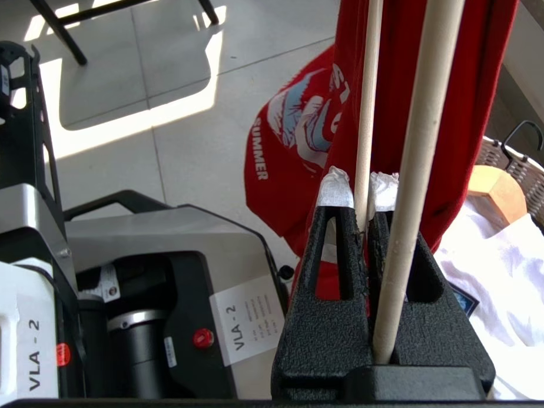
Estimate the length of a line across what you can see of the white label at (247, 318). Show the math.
True size ~ 10.1 cm
Opposite edges: (237, 285), (258, 353)
Size in pixels = sqrt((258 - 237)**2 + (353 - 285)**2) = 71 px
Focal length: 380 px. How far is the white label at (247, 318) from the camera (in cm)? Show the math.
Depth = focal length * true size / size in pixels = 380 * 10.1 / 71 = 54.1 cm
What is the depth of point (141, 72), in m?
1.092
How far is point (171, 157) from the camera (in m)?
0.962
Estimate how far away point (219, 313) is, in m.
0.556
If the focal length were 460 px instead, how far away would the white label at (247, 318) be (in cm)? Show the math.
Depth = focal length * true size / size in pixels = 460 * 10.1 / 71 = 65.4 cm
